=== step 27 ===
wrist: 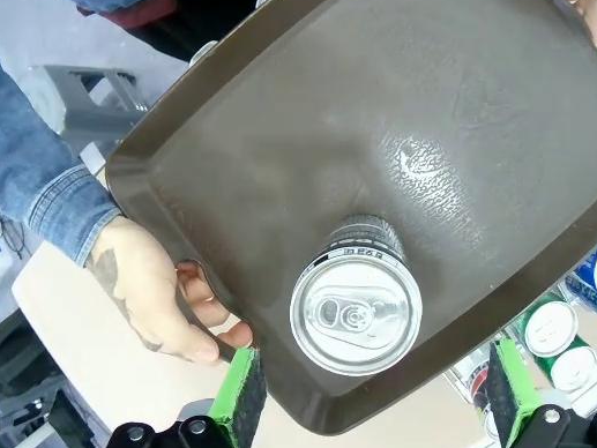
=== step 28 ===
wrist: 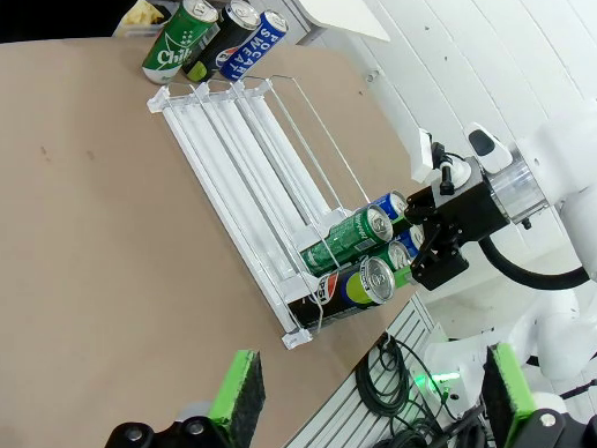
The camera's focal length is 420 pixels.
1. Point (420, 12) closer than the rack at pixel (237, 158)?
nope
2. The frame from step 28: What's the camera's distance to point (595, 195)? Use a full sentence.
The distance between the lens and point (595, 195) is 0.381 m.
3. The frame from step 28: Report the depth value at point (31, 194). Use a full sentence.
Seen from the camera, point (31, 194) lies at a depth of 0.365 m.
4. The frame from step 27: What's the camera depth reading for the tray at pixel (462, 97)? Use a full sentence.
The camera is separated from the tray at pixel (462, 97) by 0.266 m.
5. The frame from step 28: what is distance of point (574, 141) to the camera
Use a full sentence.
Along the camera's viewing axis, point (574, 141) is 0.370 m out.
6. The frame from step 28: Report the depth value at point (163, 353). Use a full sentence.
From where the picture was taken, point (163, 353) is about 0.402 m away.
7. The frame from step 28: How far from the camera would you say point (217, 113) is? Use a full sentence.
Along the camera's viewing axis, point (217, 113) is 0.601 m out.
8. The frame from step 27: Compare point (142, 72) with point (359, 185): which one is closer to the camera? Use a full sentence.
Comparing point (142, 72) and point (359, 185), the smaller distance from the camera belongs to point (359, 185).
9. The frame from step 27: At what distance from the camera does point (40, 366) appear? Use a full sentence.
The picture puts point (40, 366) at a depth of 1.428 m.
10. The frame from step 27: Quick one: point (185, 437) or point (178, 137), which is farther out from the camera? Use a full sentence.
Looking at point (178, 137) and point (185, 437), the one further back is point (178, 137).
